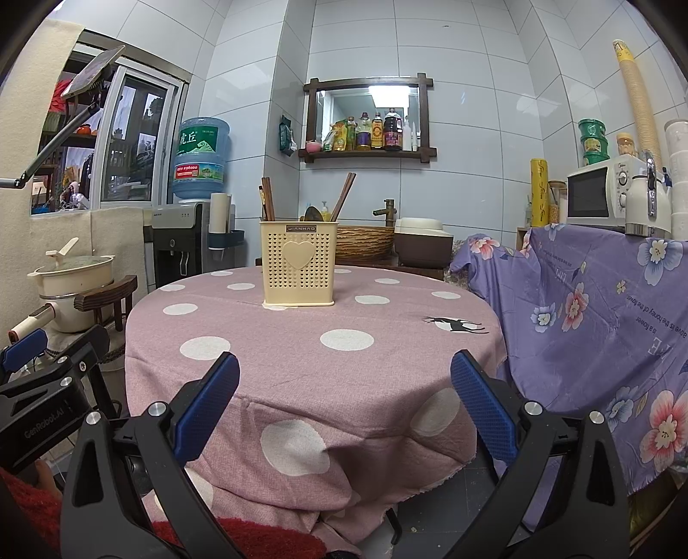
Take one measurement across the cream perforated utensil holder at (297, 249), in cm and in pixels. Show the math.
Physical span ≈ 12.9 cm
Opposite edges: (262, 263), (334, 263)
Span in pixels = 334 - 262 = 72 px
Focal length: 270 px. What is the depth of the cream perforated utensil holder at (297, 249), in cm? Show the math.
Distance from the camera = focal length * physical span / span in pixels = 270 * 12.9 / 72 = 48.4 cm
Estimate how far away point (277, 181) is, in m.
1.246
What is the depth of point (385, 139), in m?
1.237
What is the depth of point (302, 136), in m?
1.428
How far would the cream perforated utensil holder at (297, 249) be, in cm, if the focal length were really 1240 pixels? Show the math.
Distance from the camera = focal length * physical span / span in pixels = 1240 * 12.9 / 72 = 222.2 cm
